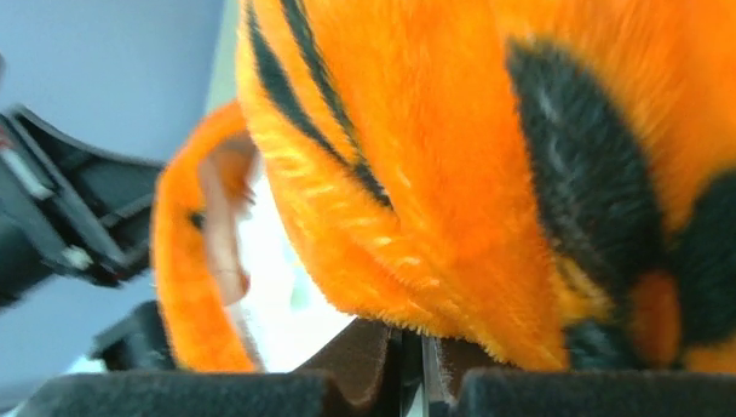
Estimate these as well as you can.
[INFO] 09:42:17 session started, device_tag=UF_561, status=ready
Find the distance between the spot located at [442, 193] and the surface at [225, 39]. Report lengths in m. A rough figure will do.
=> about 0.63 metres
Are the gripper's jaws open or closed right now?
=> Closed or nearly closed
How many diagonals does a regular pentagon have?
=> A regular pentagon has five diagonals.
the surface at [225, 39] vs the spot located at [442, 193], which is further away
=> the surface at [225, 39]
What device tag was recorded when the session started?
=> The device tag recorded was UF_561.
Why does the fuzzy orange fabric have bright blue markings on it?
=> The markings on the orange fabric are actually black or very dark, not bright blue.
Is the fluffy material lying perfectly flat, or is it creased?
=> Creased
